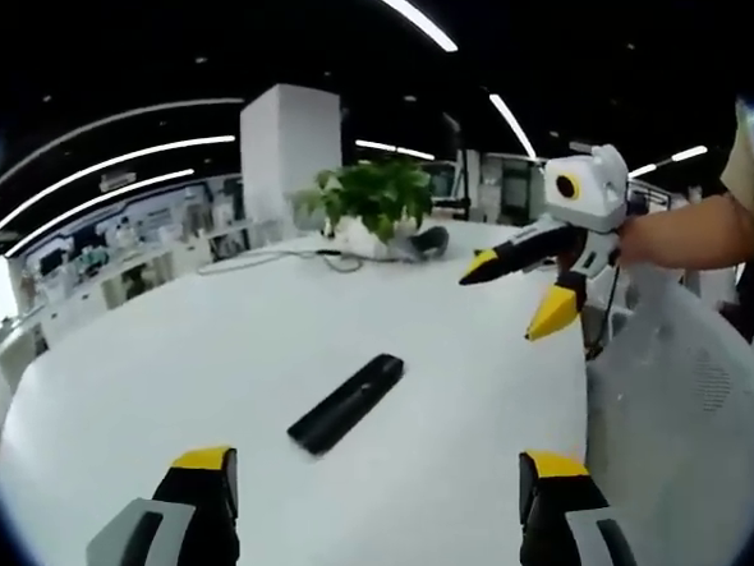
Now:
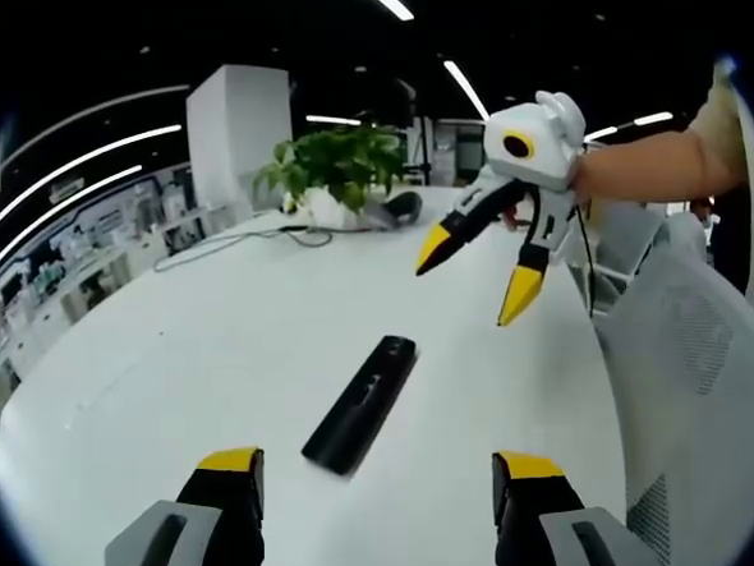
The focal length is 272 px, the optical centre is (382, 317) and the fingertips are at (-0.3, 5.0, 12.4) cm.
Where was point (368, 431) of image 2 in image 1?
[346, 424]
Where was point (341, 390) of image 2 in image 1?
[333, 390]
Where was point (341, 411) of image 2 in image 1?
[329, 406]
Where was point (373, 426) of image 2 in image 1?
[351, 421]
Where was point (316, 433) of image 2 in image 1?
[304, 419]
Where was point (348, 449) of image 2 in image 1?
[327, 435]
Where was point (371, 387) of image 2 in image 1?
[358, 392]
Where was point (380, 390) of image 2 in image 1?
[366, 394]
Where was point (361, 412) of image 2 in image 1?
[345, 409]
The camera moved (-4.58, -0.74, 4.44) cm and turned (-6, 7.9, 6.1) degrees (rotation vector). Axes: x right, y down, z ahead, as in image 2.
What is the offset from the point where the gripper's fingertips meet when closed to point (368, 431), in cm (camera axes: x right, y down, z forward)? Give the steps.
Same point in image 1: (346, 424)
Lens distortion: small
Without the rotation = (346, 424) rotated by (6, -7.9, -6.1) degrees = (319, 400)
Parallax in x = 319 - 368 = -49 px
Pixels from centre = 319 - 382 = -63 px
Depth = (focal length * move right - pixels from centre * move ahead) / parallax = (272 * (-4.58) - (-63) * 4.44) / (-49) = (-1245.76 - (-279.72)) / (-49) = -966.04 / (-49) = 19.7 cm
Right of the camera ~ -1.0 cm
Down from the camera ~ 8.8 cm
From the fingertips = (right, down, depth) - fingertips = (-1.0, 8.8, 19.7) - (-0.3, 5.0, 12.4) = (-0.7, 3.8, 7.3) cm
Would closing now pinch that exact spot? no
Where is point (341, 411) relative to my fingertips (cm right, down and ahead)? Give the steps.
Same point in image 1: (329, 406)
Lens distortion: small
Without the rotation = (329, 406) rotated by (6, -7.9, -6.1) degrees = (299, 385)
Parallax in x = 299 - 341 = -42 px
Pixels from centre = 299 - 382 = -83 px
Depth = (focal length * move right - pixels from centre * move ahead) / parallax = (272 * (-4.58) - (-83) * 4.44) / (-42) = (-1245.76 - (-368.52)) / (-42) = -877.24 / (-42) = 20.9 cm
Right of the camera ~ -3.3 cm
Down from the camera ~ 7.7 cm
From the fingertips = (right, down, depth) - fingertips = (-3.3, 7.7, 20.9) - (-0.3, 5.0, 12.4) = (-3.0, 2.7, 8.5) cm
Would closing now pinch that exact spot? no
